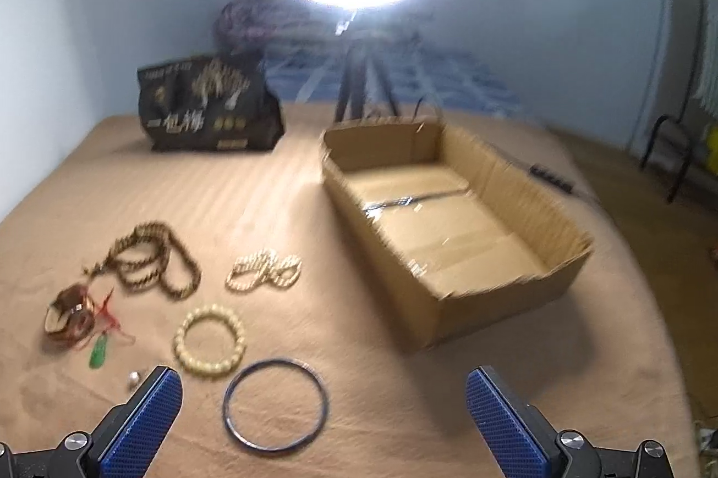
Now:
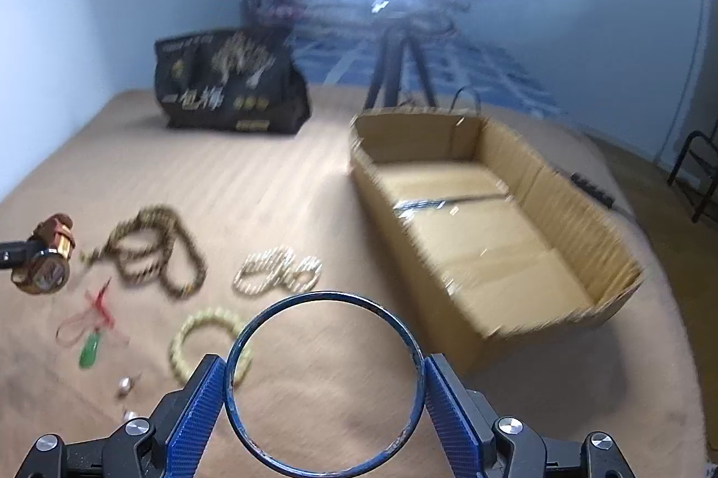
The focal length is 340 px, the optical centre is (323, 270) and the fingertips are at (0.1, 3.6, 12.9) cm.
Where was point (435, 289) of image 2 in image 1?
[401, 274]
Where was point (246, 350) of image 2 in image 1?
[241, 337]
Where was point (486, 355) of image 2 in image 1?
[447, 323]
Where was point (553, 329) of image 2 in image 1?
[505, 296]
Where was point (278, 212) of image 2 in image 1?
[260, 220]
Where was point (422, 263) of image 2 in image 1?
[390, 254]
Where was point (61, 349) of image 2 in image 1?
[72, 353]
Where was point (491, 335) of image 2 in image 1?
[444, 299]
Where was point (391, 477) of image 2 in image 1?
[376, 436]
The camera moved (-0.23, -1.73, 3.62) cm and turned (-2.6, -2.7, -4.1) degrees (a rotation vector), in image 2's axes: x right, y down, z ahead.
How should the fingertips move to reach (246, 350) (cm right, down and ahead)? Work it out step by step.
In image 1: (241, 337)
Lens distortion: small
With the camera's turn undone = (241, 337) rotated by (2.6, 2.7, 4.1) degrees = (254, 315)
Parallax in y = 315 − 350 = -35 px
Pixels from centre = 315 − 270 = 45 px
Depth = (focal length × move down − pixels from centre × move ahead) / parallax = (340 × (-1.73) − 45 × 3.62) / (-35) = (-588.2 − 162.9) / (-35) = -751.1 / (-35) = 21.5 cm
Right of the camera ≈ -5.1 cm
Down from the camera ≈ 5.2 cm
From the fingertips = (right, down, depth) − fingertips = (-5.1, 5.2, 21.5) − (0.1, 3.6, 12.9) = (-5.2, 1.6, 8.6) cm
Is that point where the fingertips would close? no
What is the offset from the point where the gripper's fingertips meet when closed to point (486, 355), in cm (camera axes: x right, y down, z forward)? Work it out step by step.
In image 1: (447, 323)
Lens distortion: too large to triangulate
Depth ≈ 15.9 cm
Right of the camera ≈ 8.5 cm
Down from the camera ≈ 4.4 cm
From the fingertips = (right, down, depth) − fingertips = (8.5, 4.4, 15.9) − (0.1, 3.6, 12.9) = (8.4, 0.8, 3.0) cm
Is that point where the fingertips would close? no
